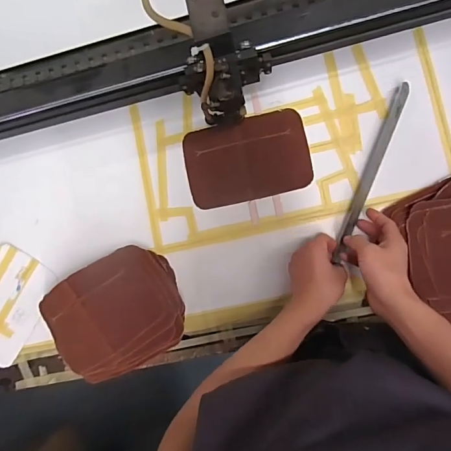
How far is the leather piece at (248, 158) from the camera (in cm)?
62.2
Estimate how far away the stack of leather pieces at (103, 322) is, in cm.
61.1
